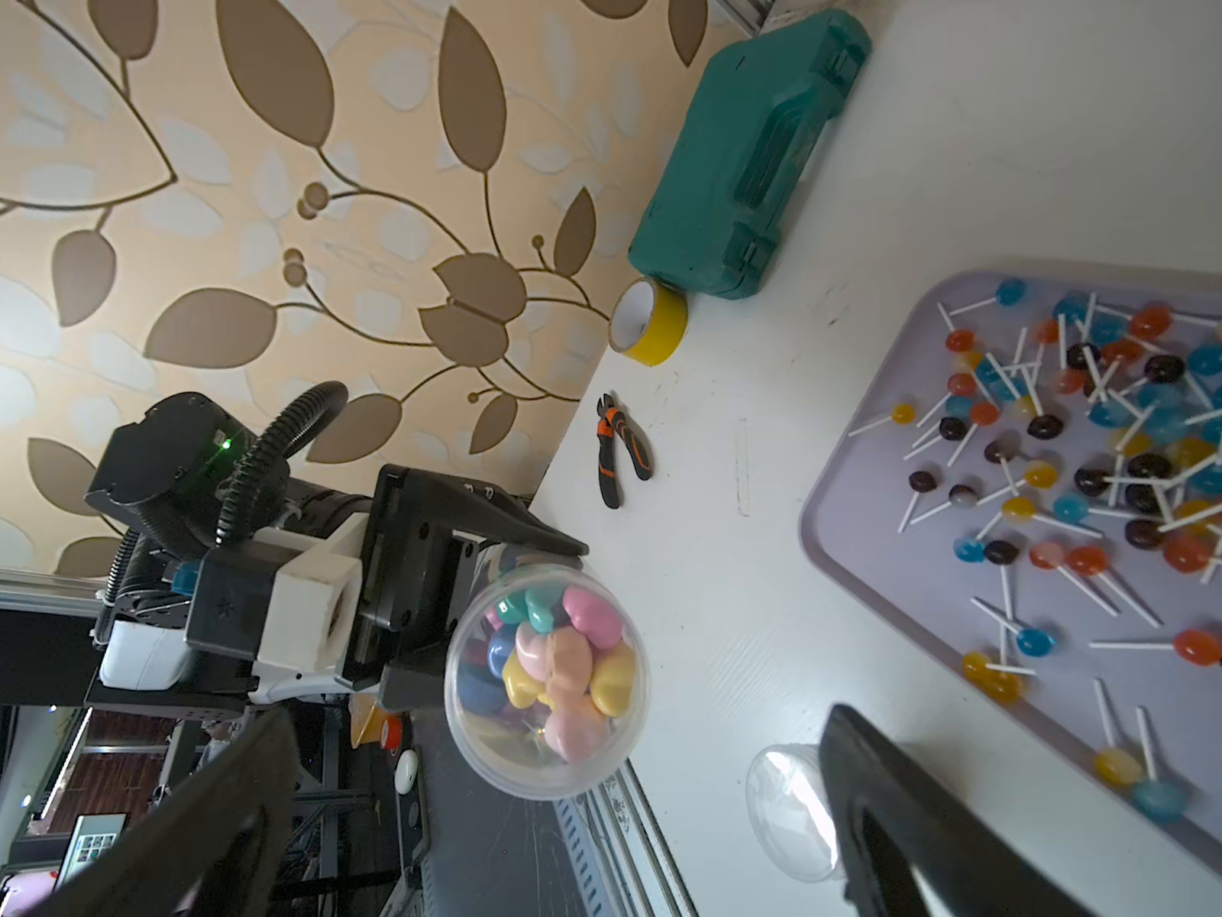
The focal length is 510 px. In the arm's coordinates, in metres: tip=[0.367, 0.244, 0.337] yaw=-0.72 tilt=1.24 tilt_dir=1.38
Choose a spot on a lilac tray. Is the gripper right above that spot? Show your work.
Lilac tray: at (906, 578)
Going straight down, the gripper lands at: (1086, 749)
Gap right in the picture ≈ -0.055 m
Gap up in the picture ≈ 0.091 m
Picture right, in the arm's axes = (cos(yaw), sin(yaw)) = (cos(-0.72), sin(-0.72)) = (0.752, -0.659)
Picture up, in the arm's axes = (-sin(yaw), cos(yaw)) = (0.659, 0.752)
Move = gap right × picture right + gap up × picture up = -0.055 × (0.752, -0.659) + 0.091 × (0.659, 0.752) = (0.019, 0.105) m
Goal = tip + move = (0.367, 0.244) + (0.019, 0.105) = (0.386, 0.349) m
Length of the move = √(0.019² + 0.105²) = 0.107 m
Lined up (within 0.02 m)? 0.107 ≥ 0.02, so no
